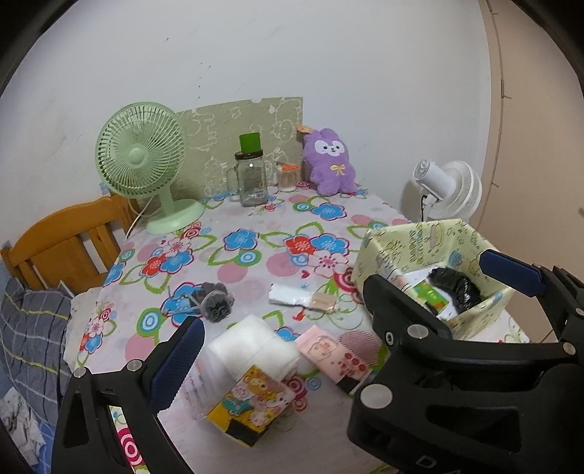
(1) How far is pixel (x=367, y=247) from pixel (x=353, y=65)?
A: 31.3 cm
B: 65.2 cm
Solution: B
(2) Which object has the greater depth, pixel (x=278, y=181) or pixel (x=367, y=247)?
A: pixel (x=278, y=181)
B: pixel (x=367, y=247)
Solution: A
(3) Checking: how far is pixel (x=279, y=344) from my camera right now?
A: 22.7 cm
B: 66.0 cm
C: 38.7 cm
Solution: A
